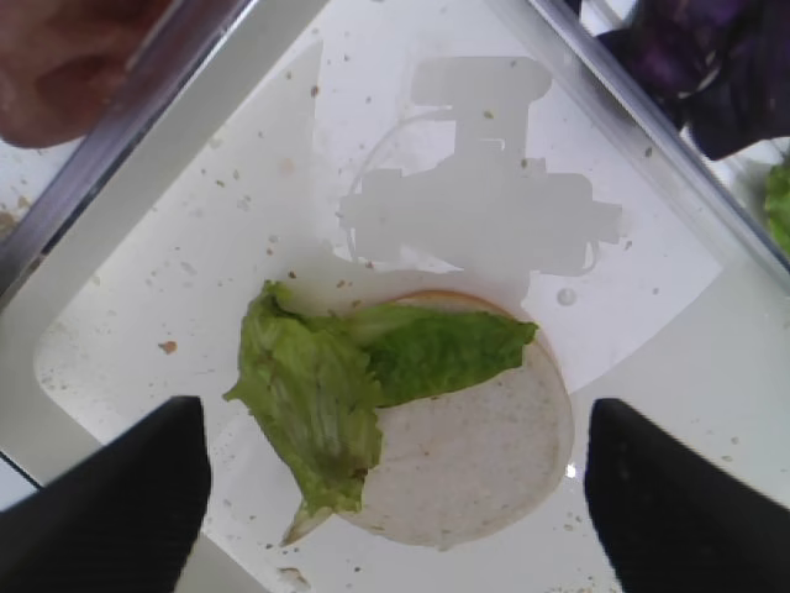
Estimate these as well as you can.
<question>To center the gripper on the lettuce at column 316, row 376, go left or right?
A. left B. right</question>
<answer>A.</answer>
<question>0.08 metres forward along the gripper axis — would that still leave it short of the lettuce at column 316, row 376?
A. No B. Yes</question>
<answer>A.</answer>
